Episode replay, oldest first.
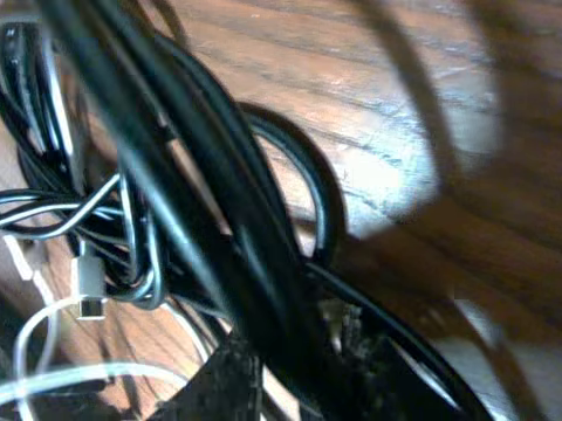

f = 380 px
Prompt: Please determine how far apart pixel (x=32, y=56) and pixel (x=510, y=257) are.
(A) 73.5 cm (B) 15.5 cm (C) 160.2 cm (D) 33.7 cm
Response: B

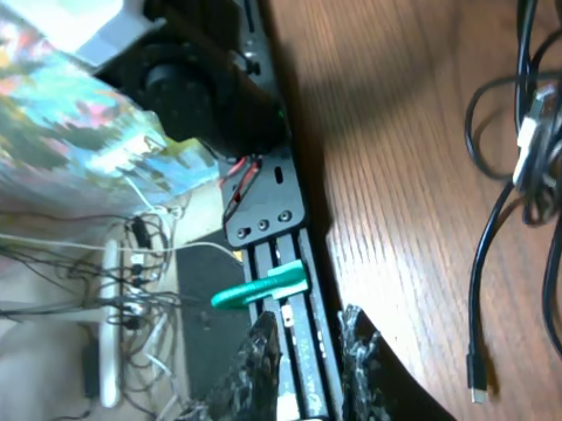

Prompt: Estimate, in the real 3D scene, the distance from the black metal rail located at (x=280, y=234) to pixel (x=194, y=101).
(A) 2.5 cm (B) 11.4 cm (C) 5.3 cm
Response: B

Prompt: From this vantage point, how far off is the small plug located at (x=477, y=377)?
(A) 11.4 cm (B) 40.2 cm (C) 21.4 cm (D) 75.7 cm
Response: C

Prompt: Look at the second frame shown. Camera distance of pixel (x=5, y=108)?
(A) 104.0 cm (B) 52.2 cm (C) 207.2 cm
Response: A

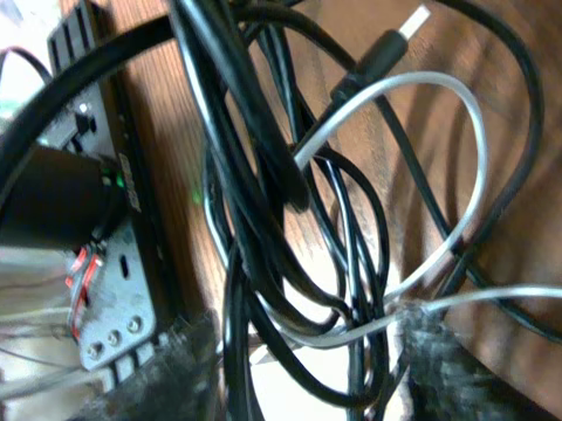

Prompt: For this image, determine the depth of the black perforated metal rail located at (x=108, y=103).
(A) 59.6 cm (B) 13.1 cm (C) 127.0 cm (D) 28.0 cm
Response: D

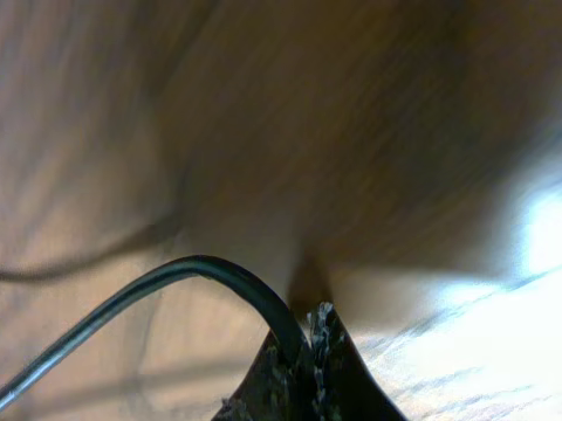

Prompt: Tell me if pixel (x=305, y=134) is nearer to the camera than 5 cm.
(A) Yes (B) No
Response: B

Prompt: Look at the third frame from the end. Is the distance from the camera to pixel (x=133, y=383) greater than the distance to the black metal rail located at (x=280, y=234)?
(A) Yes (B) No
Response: A

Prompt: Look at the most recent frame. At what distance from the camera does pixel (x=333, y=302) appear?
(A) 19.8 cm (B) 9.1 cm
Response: B

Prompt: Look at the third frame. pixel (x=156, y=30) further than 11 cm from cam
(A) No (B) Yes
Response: A

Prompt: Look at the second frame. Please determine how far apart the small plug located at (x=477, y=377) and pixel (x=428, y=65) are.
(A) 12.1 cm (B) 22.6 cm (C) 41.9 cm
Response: B

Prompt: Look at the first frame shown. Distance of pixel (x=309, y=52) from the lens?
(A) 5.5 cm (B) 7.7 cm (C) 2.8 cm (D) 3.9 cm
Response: B

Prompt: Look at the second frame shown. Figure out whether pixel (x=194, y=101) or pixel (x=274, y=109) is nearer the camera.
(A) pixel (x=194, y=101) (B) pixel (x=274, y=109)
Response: A

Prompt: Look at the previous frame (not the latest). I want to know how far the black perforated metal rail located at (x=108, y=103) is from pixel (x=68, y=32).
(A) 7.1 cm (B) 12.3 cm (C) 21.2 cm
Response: B

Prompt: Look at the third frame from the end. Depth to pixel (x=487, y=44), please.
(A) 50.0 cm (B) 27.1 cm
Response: B

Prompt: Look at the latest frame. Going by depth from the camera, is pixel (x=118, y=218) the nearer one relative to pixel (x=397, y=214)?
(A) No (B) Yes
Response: A

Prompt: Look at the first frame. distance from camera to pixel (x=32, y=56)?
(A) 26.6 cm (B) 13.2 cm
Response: B

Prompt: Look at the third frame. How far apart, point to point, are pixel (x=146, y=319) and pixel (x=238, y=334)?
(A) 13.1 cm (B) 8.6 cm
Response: A

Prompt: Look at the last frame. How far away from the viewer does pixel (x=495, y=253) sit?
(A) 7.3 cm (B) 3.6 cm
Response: A

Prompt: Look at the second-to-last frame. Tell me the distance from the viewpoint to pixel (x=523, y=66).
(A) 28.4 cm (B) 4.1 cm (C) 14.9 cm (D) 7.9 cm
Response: C

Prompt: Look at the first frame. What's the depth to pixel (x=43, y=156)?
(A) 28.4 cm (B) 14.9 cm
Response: B

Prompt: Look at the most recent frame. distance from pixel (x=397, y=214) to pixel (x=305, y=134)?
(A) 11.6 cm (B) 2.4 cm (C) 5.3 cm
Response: B

